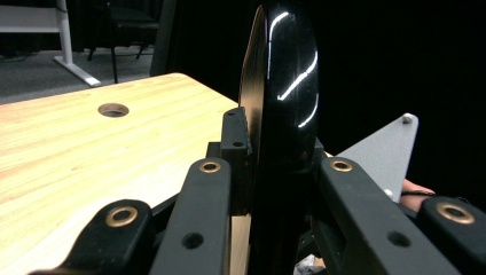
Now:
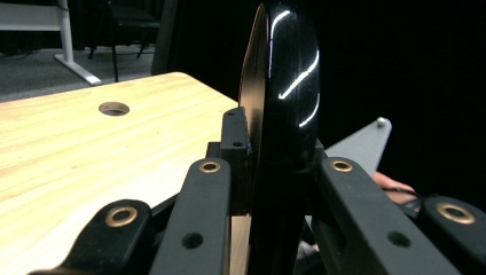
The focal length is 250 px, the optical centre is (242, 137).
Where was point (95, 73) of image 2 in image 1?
[94, 75]
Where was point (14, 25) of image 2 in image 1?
[13, 27]
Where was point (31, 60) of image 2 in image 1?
[30, 62]
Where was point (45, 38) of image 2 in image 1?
[44, 40]
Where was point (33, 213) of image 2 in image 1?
[33, 215]
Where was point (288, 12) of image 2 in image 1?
[286, 13]
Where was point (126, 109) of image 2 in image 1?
[125, 110]
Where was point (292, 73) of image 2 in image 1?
[291, 75]
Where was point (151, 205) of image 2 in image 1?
[152, 205]
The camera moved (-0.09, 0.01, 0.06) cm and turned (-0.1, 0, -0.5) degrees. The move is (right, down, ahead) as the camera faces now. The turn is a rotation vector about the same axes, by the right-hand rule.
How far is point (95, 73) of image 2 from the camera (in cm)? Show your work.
In image 1: (94, 75)
Lens distortion: small
Without the rotation = (94, 75) rotated by (0.1, 0, 0.5) degrees = (94, 73)
Parallax in x = 94 - 95 = -1 px, too small to triangulate
Estimated depth ≈ 184.7 cm
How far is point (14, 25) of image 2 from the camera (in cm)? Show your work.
In image 1: (13, 27)
Lens distortion: small
Without the rotation = (13, 27) rotated by (0.1, 0, 0.5) degrees = (14, 24)
Parallax in y = 24 - 25 = -1 px, too small to triangulate
Estimated depth ≈ 151.1 cm
